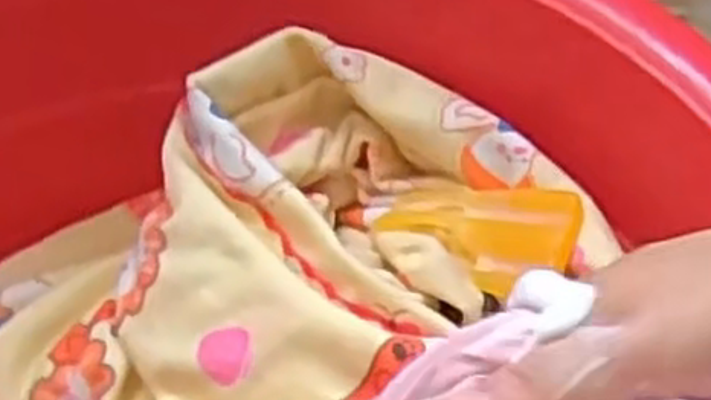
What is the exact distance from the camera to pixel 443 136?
0.574 meters

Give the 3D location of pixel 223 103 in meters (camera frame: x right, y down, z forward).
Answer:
(-0.066, -0.049, 0.582)

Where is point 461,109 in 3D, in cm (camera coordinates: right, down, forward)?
(5.4, -4.6, 57.1)

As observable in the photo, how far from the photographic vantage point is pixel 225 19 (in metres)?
0.623

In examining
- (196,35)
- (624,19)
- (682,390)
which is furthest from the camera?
(196,35)

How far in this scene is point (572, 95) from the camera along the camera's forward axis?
53.7 cm

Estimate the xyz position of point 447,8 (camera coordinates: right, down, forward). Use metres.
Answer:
(0.046, -0.095, 0.563)

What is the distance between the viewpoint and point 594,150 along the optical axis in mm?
540

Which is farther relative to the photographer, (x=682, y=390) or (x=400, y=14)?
(x=400, y=14)

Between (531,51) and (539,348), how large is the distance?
0.921ft

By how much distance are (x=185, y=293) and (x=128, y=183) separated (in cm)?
16.2

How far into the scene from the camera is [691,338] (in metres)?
0.279

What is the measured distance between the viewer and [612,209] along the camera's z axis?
54.3 centimetres

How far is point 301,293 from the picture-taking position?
51.5 cm

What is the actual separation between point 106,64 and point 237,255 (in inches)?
6.60

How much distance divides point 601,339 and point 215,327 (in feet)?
0.894

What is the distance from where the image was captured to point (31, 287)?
64.0cm

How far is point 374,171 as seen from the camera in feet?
1.960

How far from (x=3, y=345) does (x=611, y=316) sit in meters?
0.414

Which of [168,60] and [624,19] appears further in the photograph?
[168,60]

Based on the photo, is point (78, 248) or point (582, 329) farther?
point (78, 248)

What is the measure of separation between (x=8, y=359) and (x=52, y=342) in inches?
1.05

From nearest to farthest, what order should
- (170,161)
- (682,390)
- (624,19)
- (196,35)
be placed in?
(682,390)
(624,19)
(170,161)
(196,35)
